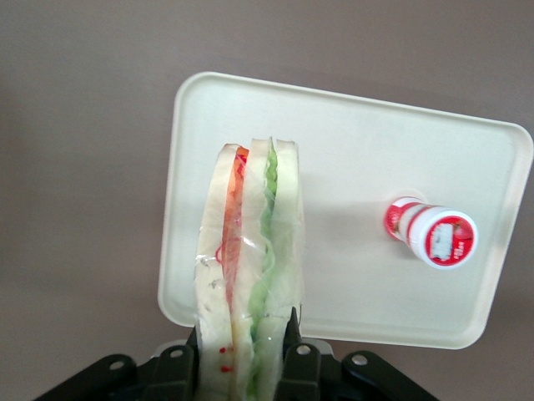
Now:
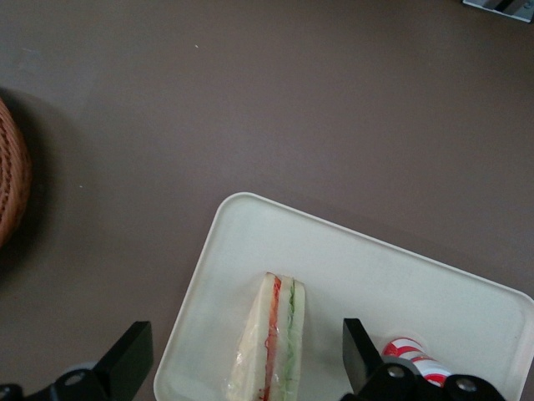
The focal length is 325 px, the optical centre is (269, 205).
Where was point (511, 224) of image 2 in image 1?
[500, 52]
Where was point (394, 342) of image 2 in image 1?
[394, 203]
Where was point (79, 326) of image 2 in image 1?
[58, 267]
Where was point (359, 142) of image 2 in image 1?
out of view
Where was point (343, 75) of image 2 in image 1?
out of view
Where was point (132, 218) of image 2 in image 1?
[77, 134]
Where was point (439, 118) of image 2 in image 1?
out of view
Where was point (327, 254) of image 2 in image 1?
[311, 127]
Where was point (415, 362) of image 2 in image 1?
[423, 211]
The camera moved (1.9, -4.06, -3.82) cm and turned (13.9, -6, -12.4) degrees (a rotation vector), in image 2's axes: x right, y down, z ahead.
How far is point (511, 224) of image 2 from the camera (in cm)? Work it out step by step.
Match in image 1: (500, 52)
Lens distortion: small
Corrected for the turn = (500, 52) rotated by (-13.9, 6, 12.4) degrees = (558, 187)
Parallax in x = 558 - 511 = 47 px
Pixels from centre = 558 - 269 = 289 px
Depth = (focal length * move right - pixels from centre * move ahead) / parallax = (325 * 1.9 - 289 * (-3.82)) / 47 = (617.5 - (-1103.98)) / 47 = 1721.48 / 47 = 36.6 cm
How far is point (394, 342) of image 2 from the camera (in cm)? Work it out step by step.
Match in image 1: (394, 203)
Lens distortion: small
Corrected for the turn = (394, 203) rotated by (-13.9, 6, 12.4) degrees = (429, 318)
Parallax in x = 429 - 394 = 35 px
Pixels from centre = 429 - 269 = 160 px
Depth = (focal length * move right - pixels from centre * move ahead) / parallax = (325 * 1.9 - 160 * (-3.82)) / 35 = (617.5 - (-611.2)) / 35 = 1228.7 / 35 = 35.1 cm
